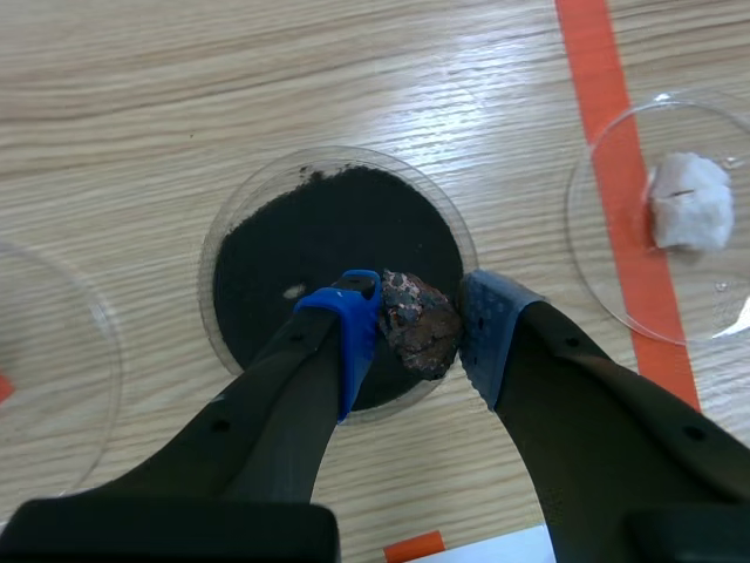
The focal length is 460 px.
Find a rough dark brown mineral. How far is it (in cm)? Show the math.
Pixel: (420, 321)
Endpoints: (417, 374), (423, 281)
Size in the image = √((423 − 417)² + (374 − 281)²) = 93 px
Physical size ≈ 2.8 cm
Distance = focal length × physical size ÷ size in the image = 460 × 2.8 ÷ 93 = 13.8 cm
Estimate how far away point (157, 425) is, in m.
0.158
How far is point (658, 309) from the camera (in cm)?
17.6
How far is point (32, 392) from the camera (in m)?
0.155
